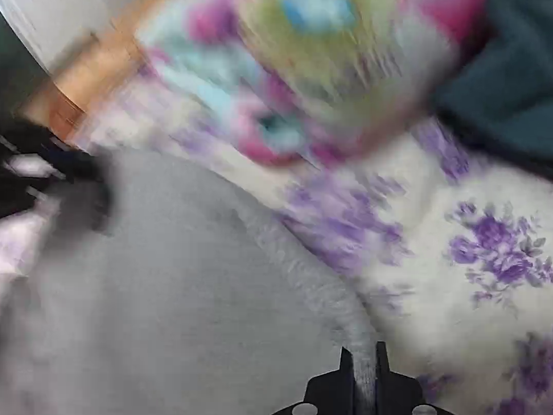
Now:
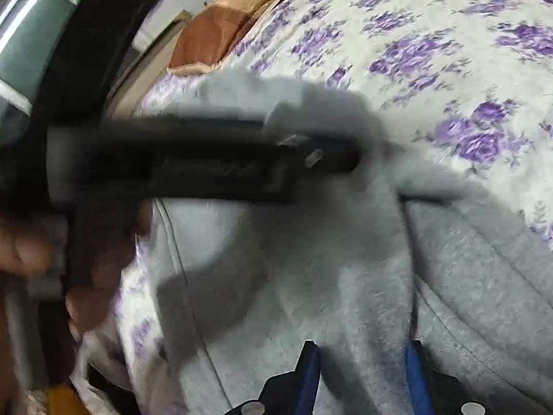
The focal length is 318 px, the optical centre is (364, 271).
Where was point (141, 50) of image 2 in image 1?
[46, 70]
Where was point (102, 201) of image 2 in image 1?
moved
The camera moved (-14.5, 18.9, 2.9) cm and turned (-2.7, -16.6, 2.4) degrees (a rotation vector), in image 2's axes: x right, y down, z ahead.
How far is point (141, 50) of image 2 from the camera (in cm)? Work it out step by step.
In image 1: (46, 70)
Lens distortion: too large to triangulate
Depth: about 88.8 cm
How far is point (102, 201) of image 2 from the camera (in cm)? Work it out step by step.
In image 1: it moved, so can't triangulate
Depth: about 6.5 cm
